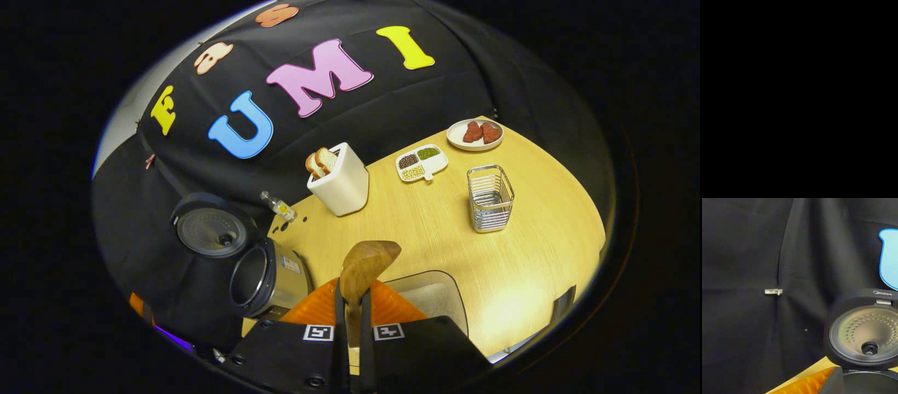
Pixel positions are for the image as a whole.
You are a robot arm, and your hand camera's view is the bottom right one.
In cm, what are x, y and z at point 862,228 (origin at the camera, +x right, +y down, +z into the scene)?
(29.1, -37.4, 92.0)

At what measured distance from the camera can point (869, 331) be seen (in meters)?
0.471

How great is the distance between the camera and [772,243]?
1053 millimetres

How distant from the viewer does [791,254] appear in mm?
1115

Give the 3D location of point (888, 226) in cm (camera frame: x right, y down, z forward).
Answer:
(39.6, -36.9, 84.0)

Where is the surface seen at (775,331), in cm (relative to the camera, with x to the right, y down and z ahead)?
(-15.4, 22.7, 118.7)

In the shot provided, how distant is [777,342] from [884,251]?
83.3 centimetres

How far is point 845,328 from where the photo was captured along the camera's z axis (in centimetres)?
47.4

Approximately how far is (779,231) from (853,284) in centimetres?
50.7

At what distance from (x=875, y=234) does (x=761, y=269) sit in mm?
597

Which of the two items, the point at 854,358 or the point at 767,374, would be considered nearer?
the point at 854,358

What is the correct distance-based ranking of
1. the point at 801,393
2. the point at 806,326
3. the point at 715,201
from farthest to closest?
the point at 806,326 > the point at 715,201 > the point at 801,393

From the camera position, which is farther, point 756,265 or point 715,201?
point 756,265

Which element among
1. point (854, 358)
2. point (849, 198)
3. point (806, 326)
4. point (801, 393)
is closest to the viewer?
point (801, 393)

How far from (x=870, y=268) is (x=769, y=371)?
89.1 cm

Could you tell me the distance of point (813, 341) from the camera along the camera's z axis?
116.0 cm

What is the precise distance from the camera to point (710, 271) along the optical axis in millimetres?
809

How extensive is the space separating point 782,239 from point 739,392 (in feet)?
3.181

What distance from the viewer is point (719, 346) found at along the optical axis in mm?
891

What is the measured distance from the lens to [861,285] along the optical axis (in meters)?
0.963

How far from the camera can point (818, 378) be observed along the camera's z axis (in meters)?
0.139

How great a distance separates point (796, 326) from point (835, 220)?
0.686 meters

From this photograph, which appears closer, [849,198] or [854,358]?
[854,358]
